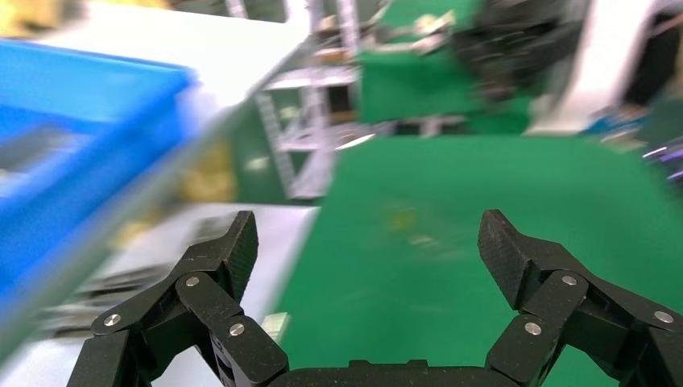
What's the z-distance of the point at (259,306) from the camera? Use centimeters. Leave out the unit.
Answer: 65.5
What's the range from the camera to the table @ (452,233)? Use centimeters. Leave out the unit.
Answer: 59.7
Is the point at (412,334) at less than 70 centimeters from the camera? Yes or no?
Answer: yes
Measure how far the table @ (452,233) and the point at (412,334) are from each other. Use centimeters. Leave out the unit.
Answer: 20.5
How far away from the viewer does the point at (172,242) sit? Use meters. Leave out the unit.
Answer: 0.838
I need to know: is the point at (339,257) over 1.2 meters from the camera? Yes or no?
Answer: no
